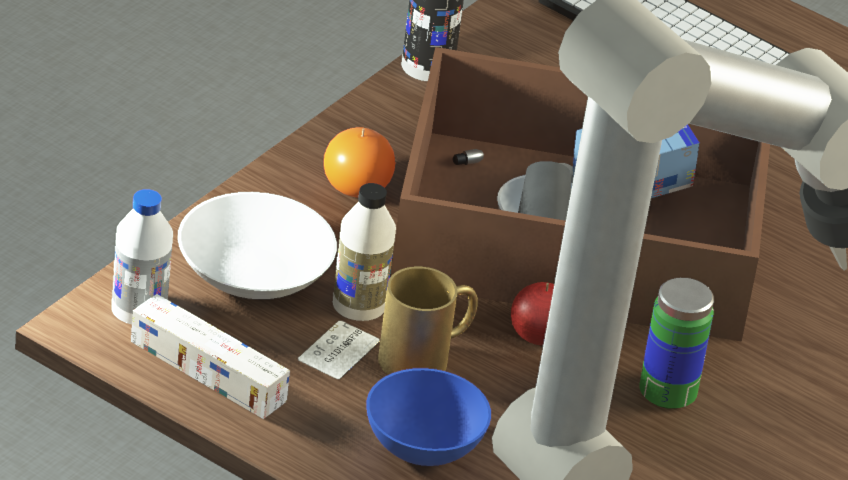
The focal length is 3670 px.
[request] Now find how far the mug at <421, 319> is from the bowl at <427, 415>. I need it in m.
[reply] Roughly 0.10 metres
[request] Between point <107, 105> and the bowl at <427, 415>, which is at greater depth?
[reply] Point <107, 105>
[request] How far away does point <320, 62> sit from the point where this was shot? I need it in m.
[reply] Roughly 5.71 metres
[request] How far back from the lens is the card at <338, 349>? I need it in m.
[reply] Roughly 4.02 metres
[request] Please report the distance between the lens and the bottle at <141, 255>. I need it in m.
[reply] Roughly 3.96 metres
